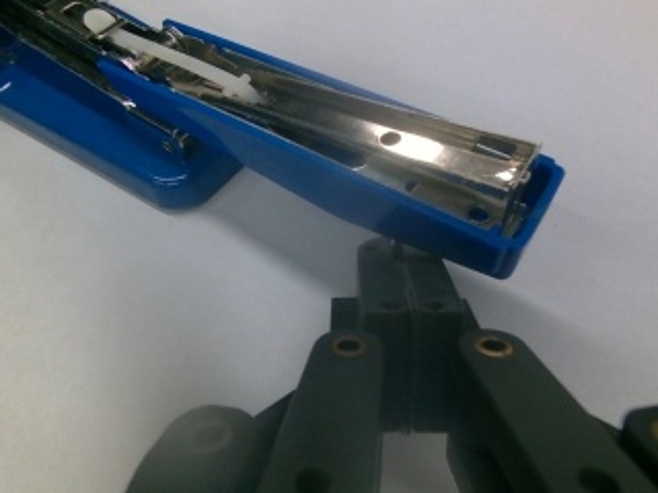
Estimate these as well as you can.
> Depth reading at the surface at (408, 46)?
About 17.0 centimeters
> How far away does the surface at (301, 140) sit from the point where this was shot?
About 10.0 centimeters
> From the camera's point of view, is the surface at (418, 442) or the surface at (556, 282) farther away?
The surface at (556, 282)
> Let me know the depth of the surface at (192, 272).
About 12.0 centimeters
> I need the actual distance from the surface at (418, 442) to the surface at (556, 282), not the on-screen one.
About 5.7 centimeters
